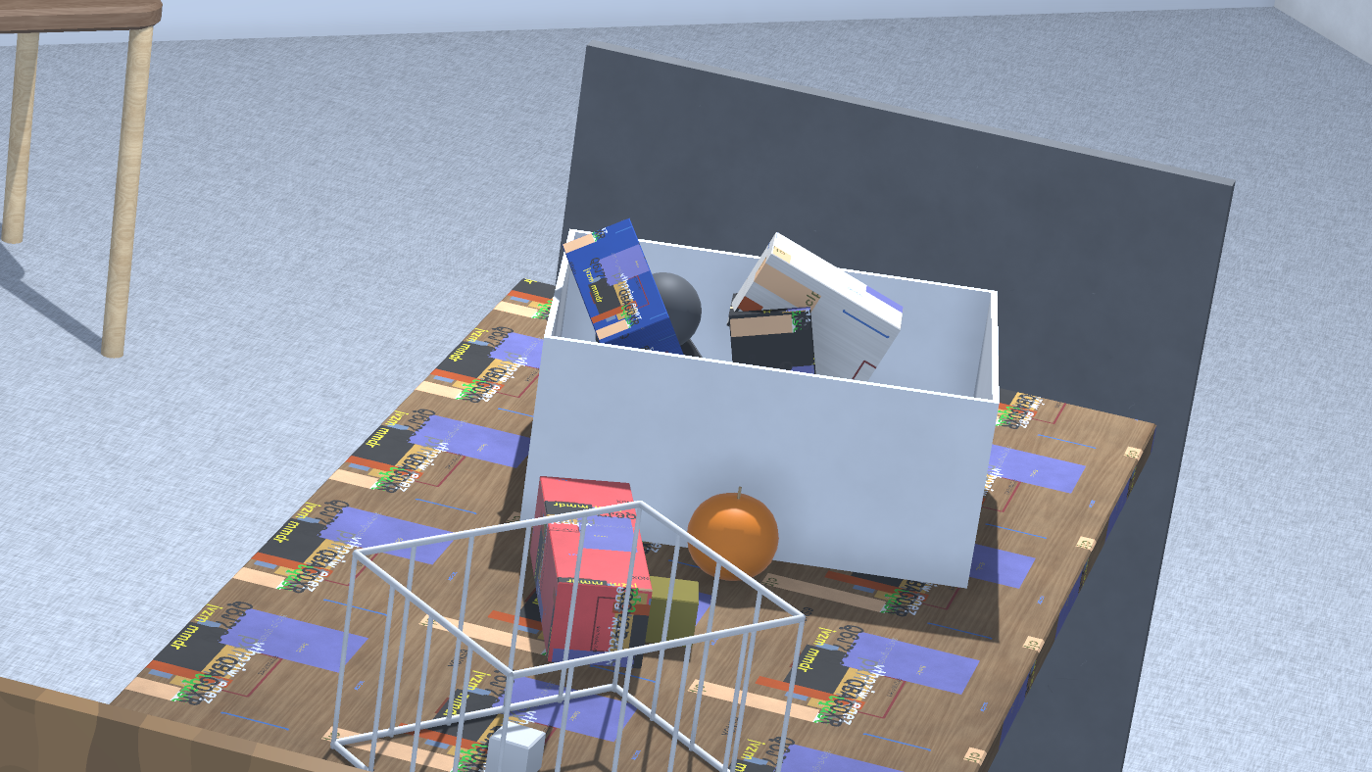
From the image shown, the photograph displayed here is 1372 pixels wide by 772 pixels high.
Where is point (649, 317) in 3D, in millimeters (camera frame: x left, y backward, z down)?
(31, -3722, -57)

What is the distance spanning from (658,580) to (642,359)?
20.6 centimetres

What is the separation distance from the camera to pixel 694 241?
440.6 centimetres

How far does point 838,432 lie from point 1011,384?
0.67 metres

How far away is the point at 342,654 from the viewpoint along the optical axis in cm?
332.0

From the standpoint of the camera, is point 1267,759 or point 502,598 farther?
point 1267,759

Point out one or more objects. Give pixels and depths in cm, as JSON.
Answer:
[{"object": "box", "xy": [620, 290], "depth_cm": 374.9}]

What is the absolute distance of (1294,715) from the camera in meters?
5.05

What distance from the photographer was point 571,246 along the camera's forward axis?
3794 millimetres

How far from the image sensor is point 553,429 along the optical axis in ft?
12.25

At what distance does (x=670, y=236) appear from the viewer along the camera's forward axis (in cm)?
441.1

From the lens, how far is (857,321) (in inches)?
149.11

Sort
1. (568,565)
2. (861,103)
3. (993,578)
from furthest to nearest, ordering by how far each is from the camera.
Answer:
(861,103)
(993,578)
(568,565)

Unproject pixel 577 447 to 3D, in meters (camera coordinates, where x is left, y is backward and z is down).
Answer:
(0.090, -3.738, 0.051)

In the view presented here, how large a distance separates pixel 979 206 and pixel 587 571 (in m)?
0.92

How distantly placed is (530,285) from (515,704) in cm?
89.5

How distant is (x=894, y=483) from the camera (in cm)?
373.4
